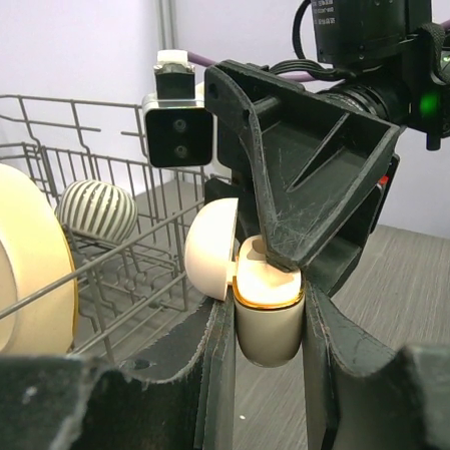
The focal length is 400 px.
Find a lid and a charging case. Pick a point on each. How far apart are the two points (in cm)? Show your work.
Lid: at (210, 266), depth ≈ 11.2 cm
Charging case: at (269, 293), depth ≈ 11.6 cm
Offset in the image plane ≈ 1.8 cm
Depth offset = 11.6 - 11.2 = 0.4 cm
Distance = sqrt(offset in the image plane^2 + depth offset^2) = sqrt(1.8^2 + 0.4^2) = 1.8 cm
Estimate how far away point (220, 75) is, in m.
0.191
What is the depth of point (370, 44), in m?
0.227
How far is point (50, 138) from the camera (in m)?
0.707
